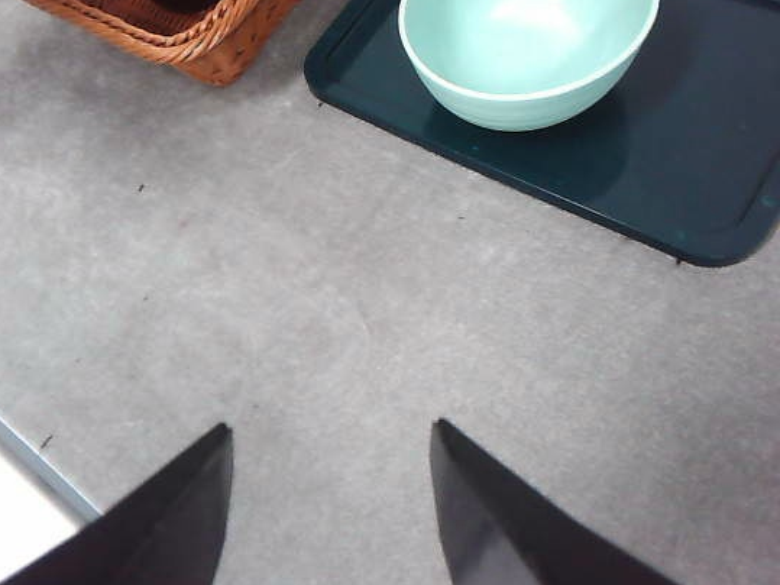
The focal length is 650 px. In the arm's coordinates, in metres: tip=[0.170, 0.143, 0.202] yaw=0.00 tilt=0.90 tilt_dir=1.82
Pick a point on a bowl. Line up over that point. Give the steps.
Bowl: pixel (521, 31)
Where the gripper would land: (455, 553)
Error right in the picture ≈ 0.062 m
Error up in the picture ≈ 0.273 m
Picture right, in the arm's axes = (cos(yaw), sin(yaw)) = (cos(0.00), sin(0.00)) = (1.000, 0.000)
Picture up, in the arm's axes = (-sin(yaw), cos(yaw)) = (0.000, 1.000)
Move = error right * picture right + error up * picture up = 0.062 * (1.000, 0.000) + 0.273 * (0.000, 1.000) = (0.062, 0.273) m
Target = tip + move = (0.170, 0.143) + (0.062, 0.273) = (0.232, 0.416) m
Distance to move = sqrt(0.062^2 + 0.273^2) = 0.280 m
Lined up to begin with (within 0.02 m)? 0.280 >= 0.02, so no
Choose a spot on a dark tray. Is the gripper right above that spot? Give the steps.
Dark tray: pixel (669, 164)
Where the gripper would land: (455, 553)
Error right in the picture ≈ 0.119 m
Error up in the picture ≈ 0.174 m
Picture right, in the arm's axes = (cos(yaw), sin(yaw)) = (cos(0.00), sin(0.00)) = (1.000, 0.000)
Picture up, in the arm's axes = (-sin(yaw), cos(yaw)) = (0.000, 1.000)
Move = error right * picture right + error up * picture up = 0.119 * (1.000, 0.000) + 0.174 * (0.000, 1.000) = (0.119, 0.174) m
Target = tip + move = (0.170, 0.143) + (0.119, 0.174) = (0.289, 0.317) m
Distance to move = sqrt(0.119^2 + 0.174^2) = 0.211 m
Lined up (within 0.02 m)? 0.211 >= 0.02, so no
